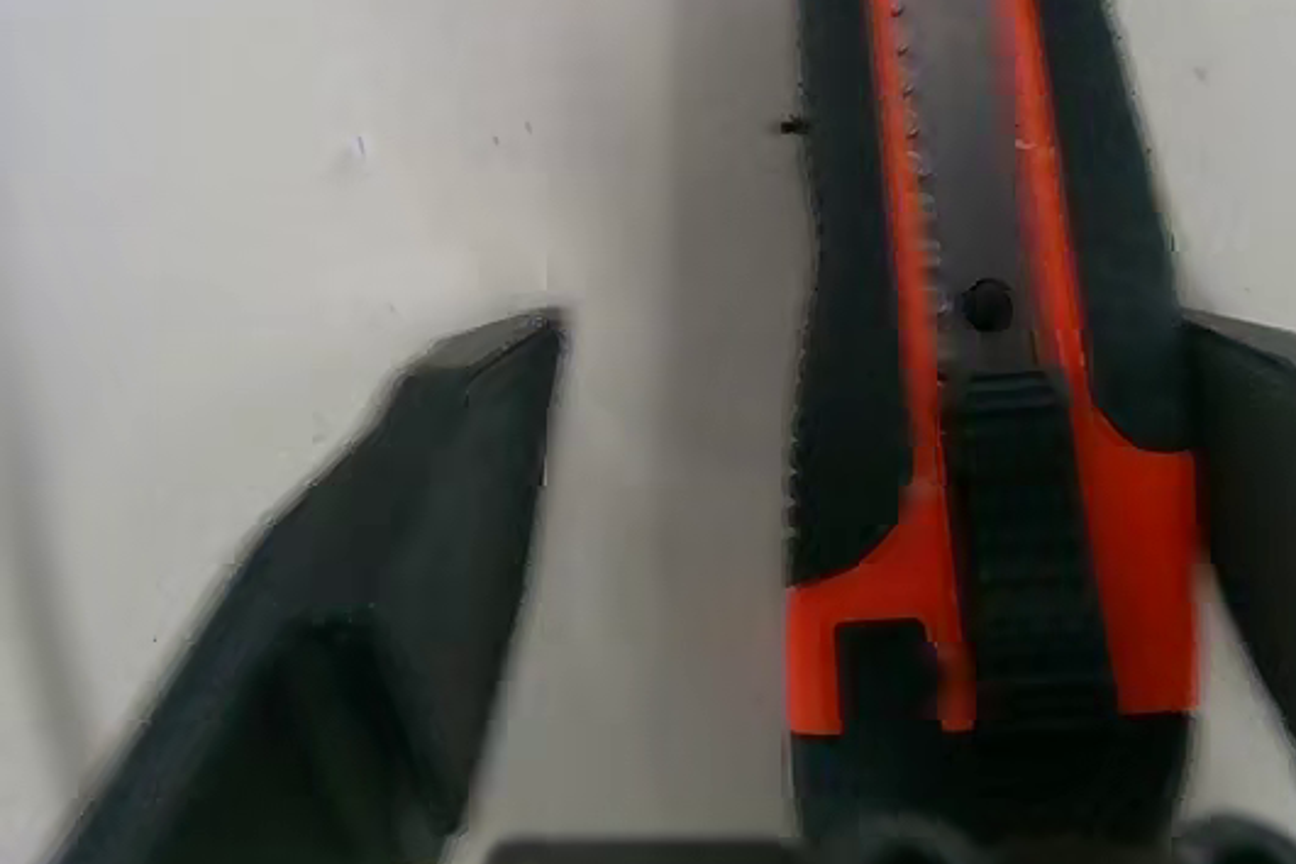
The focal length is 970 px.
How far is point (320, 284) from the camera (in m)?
0.106
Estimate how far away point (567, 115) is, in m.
0.109
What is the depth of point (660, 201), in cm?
10.7
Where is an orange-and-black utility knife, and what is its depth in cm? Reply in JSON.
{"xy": [989, 601], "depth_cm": 7.9}
